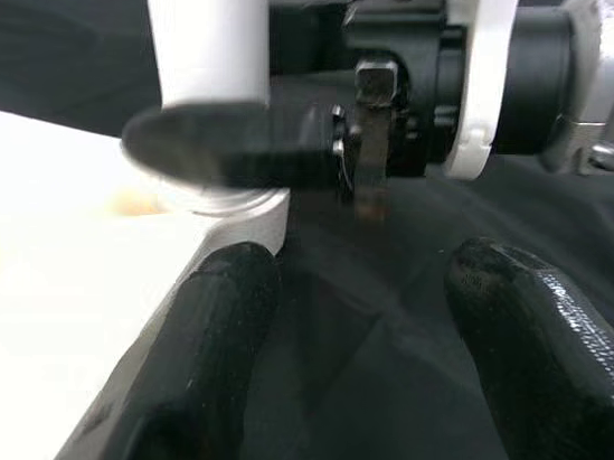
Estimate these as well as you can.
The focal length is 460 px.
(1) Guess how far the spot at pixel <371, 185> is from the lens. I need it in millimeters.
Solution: It's about 120 millimeters away.
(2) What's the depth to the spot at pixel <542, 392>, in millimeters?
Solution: I'd estimate 62 millimeters.
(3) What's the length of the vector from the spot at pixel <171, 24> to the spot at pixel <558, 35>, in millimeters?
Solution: Around 106 millimeters.
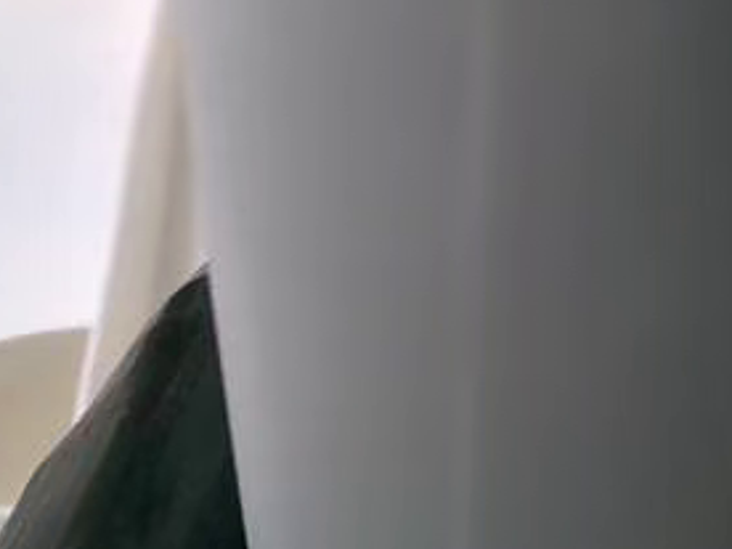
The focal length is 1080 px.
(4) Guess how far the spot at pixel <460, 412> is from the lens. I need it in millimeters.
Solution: It's about 53 millimeters away.
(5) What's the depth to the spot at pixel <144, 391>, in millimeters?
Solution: I'd estimate 68 millimeters.
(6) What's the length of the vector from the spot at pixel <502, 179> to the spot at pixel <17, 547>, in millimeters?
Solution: Around 37 millimeters.
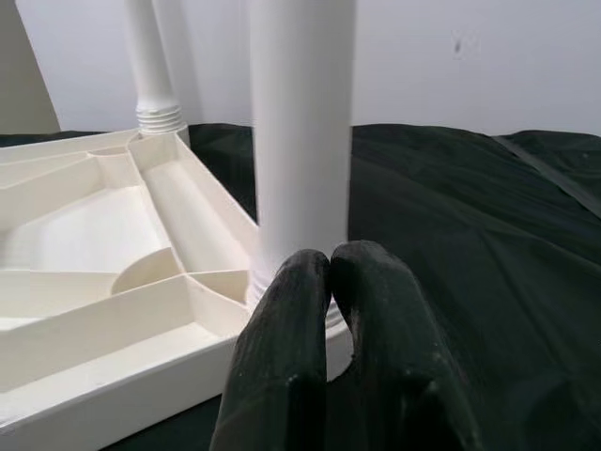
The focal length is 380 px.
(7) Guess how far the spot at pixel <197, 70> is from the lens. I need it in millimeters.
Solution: It's about 498 millimeters away.
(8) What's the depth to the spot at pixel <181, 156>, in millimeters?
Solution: I'd estimate 418 millimeters.
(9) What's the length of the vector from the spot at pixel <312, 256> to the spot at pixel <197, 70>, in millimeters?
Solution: Around 482 millimeters.
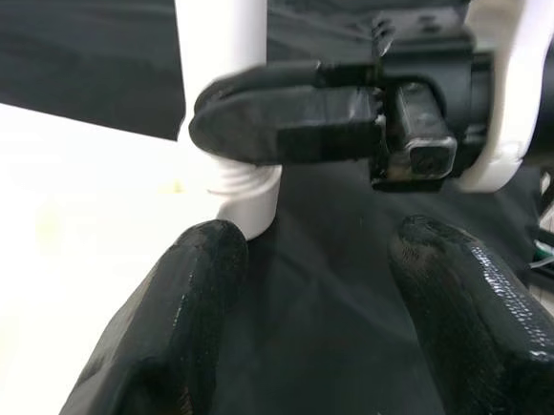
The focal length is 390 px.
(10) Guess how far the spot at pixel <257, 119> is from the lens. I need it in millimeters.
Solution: It's about 114 millimeters away.
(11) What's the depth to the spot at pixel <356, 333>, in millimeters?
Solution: I'd estimate 173 millimeters.
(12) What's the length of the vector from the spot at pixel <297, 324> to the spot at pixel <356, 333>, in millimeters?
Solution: Around 27 millimeters.
